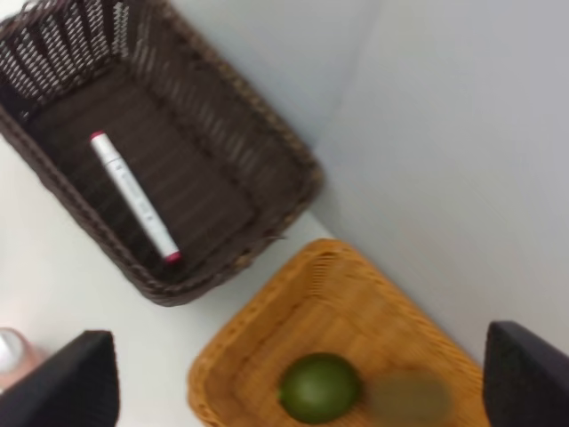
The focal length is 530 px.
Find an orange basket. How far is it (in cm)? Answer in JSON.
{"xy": [329, 302], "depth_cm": 55.1}
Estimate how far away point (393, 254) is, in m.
0.50
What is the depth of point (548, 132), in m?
0.30
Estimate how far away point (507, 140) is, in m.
0.32
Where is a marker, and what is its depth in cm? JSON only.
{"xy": [116, 165], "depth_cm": 51.8}
